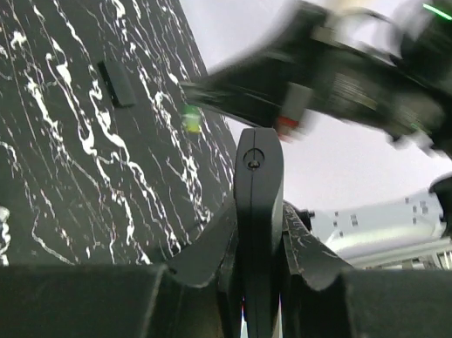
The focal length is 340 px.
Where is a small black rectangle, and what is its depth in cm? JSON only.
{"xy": [113, 71], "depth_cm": 41.7}
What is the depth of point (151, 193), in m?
0.422
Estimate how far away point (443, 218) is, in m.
0.491
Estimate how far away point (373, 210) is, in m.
0.529
